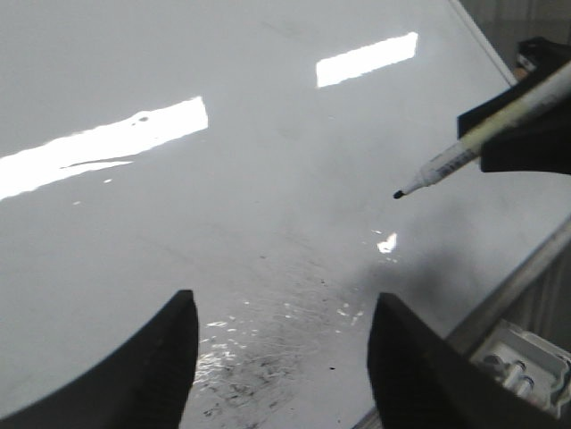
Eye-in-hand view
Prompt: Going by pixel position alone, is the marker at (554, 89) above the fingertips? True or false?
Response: True.

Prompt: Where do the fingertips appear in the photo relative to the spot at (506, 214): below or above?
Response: Below.

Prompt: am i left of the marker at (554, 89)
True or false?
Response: True.

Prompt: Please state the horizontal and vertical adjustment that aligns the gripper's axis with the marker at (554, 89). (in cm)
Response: Right by 16.1 cm, up by 3.9 cm.

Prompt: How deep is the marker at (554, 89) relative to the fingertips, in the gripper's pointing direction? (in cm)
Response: 16.9 cm.

